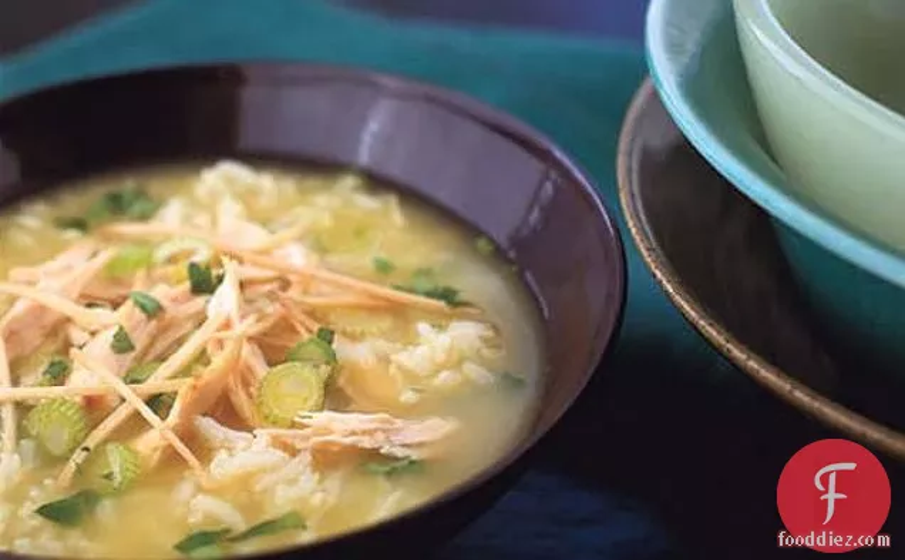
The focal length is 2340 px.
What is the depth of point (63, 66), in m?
0.827
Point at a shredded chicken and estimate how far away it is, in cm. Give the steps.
Location: (364, 432)
Edges: (255, 432), (451, 433)
Size in pixels = √((451 − 255)² + (433 − 432)²) = 196 px
True size ≈ 4.9 cm
Distance = focal length × true size ÷ size in pixels = 2340 × 4.9 ÷ 196 = 58.5 cm
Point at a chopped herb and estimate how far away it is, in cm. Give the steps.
Location: (271, 527)
Edges: (229, 539), (302, 519)
Size in pixels = √((302 − 229)² + (539 − 519)²) = 76 px
True size ≈ 1.8 cm
Distance = focal length × true size ÷ size in pixels = 2340 × 1.8 ÷ 76 = 55.4 cm
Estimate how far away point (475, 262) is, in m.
0.681
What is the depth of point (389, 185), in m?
0.715
